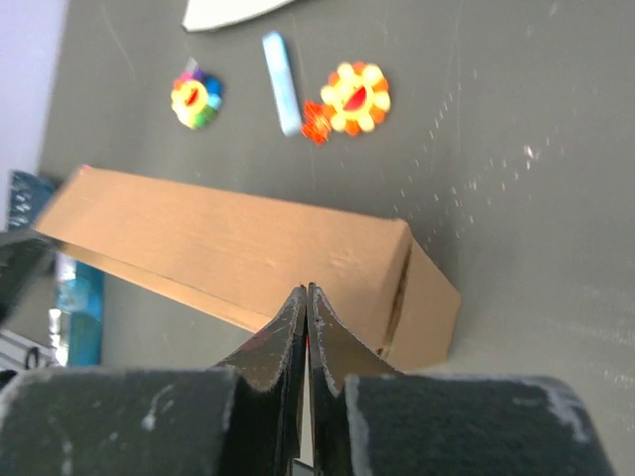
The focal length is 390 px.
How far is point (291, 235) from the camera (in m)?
0.188
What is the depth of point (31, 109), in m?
0.698
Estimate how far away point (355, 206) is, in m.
0.381
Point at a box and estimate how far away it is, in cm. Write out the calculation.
Pixel: (228, 253)
Opposite edges: (232, 324), (264, 199)
Apparent size = √((264 − 232)² + (324 − 199)²) = 129 px
Actual size ≈ 6.6 cm
Distance from the camera = focal length × actual size / apparent size = 390 × 6.6 / 129 = 20.0 cm
